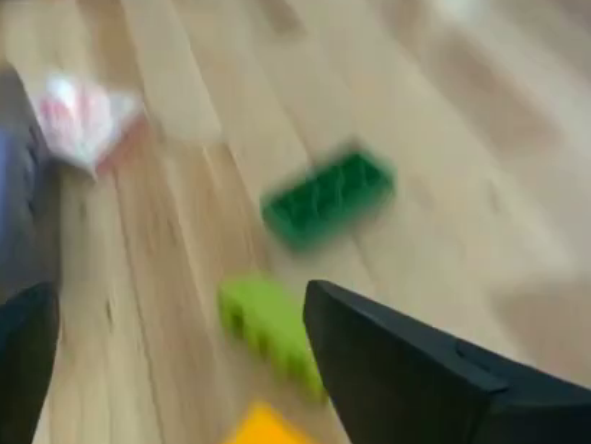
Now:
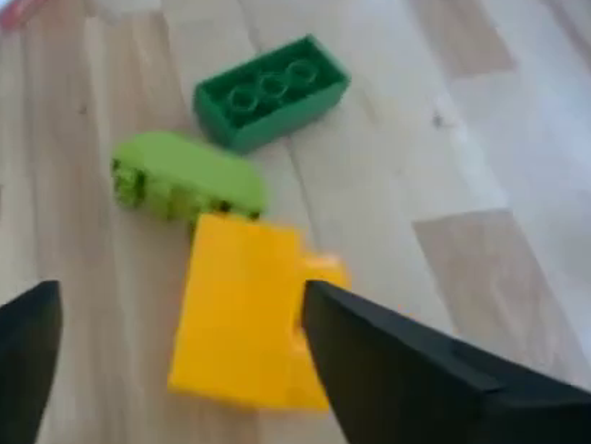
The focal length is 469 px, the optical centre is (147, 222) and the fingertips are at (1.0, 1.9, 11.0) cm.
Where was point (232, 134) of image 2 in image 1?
[300, 240]
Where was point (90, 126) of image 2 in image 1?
[178, 247]
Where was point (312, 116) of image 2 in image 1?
[368, 211]
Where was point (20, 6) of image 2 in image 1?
[111, 154]
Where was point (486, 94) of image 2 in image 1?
[536, 165]
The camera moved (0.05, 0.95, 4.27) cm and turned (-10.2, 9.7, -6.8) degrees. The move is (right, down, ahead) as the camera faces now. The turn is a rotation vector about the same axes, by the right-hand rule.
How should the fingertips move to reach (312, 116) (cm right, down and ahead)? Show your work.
In image 1: (368, 211)
Lens distortion: small
Without the rotation = (368, 211) rotated by (10.2, -9.7, 6.8) degrees = (284, 150)
Disparity in y = 150 - 116 = 34 px
Pixels from centre = 150 - 222 = -72 px
Depth = (focal length * move down - pixels from centre * move ahead) / disparity = (469 * 0.95 - (-72) * 4.27) / 34 = (445.55 - (-307.44)) / 34 = 752.99 / 34 = 22.1 cm
Right of the camera = (x - centre x) * depth / focal length = (312 - 147) * 22.1 / 469 = 7.8 cm
Down from the camera = (y - centre y) * depth / focal length = (116 - 222) * 22.1 / 469 = -5.0 cm
From the fingertips = (right, down, depth) - fingertips = (7.8, -5.0, 22.1) - (1.0, 1.9, 11.0) = (6.8, -6.9, 11.1) cm
Would the fingertips close on that exact spot? no
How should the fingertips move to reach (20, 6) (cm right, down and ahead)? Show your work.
In image 1: (111, 154)
Lens distortion: small
Without the rotation = (111, 154) rotated by (10.2, -9.7, 6.8) degrees = (40, 53)
Disparity in y = 53 - 6 = 47 px
Pixels from centre = 53 - 222 = -169 px
Depth = (focal length * move down - pixels from centre * move ahead) / disparity = (469 * 0.95 - (-169) * 4.27) / 47 = (445.55 - (-721.63)) / 47 = 1167.18 / 47 = 24.8 cm
Right of the camera = (x - centre x) * depth / focal length = (20 - 147) * 24.8 / 469 = -6.7 cm
Down from the camera = (y - centre y) * depth / focal length = (6 - 222) * 24.8 / 469 = -11.4 cm
From the fingertips = (right, down, depth) - fingertips = (-6.7, -11.4, 24.8) - (1.0, 1.9, 11.0) = (-7.7, -13.3, 13.8) cm
Would the fingertips close on that exact spot? no
